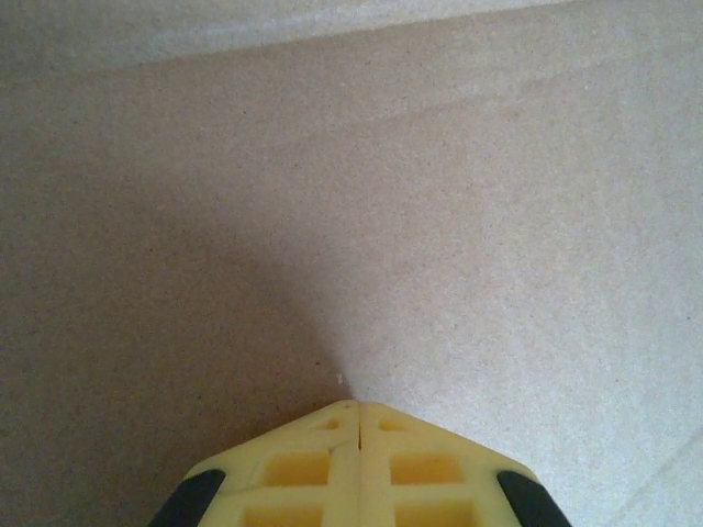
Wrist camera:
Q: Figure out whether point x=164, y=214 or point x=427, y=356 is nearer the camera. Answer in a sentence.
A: Point x=164, y=214 is nearer the lens.
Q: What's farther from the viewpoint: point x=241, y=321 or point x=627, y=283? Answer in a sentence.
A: I'd go with point x=627, y=283.
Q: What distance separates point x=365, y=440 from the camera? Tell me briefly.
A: About 7.3 cm from the camera.
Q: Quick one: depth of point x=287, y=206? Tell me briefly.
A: 8.9 cm, roughly.
